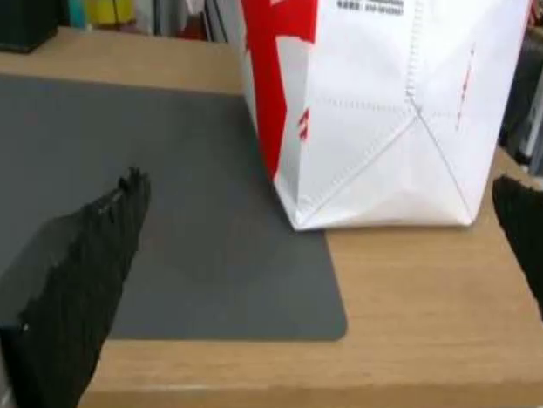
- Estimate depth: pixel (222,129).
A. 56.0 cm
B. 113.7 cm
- A. 56.0 cm
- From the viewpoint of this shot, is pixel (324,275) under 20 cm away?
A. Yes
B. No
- B. No
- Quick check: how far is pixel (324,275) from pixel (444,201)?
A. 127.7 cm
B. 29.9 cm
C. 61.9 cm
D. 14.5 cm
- D. 14.5 cm
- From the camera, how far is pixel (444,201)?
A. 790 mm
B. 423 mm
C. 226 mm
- B. 423 mm
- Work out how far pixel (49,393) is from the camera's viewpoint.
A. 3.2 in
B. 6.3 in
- A. 3.2 in
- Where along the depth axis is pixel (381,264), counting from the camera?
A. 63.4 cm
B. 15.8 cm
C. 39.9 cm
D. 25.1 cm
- C. 39.9 cm
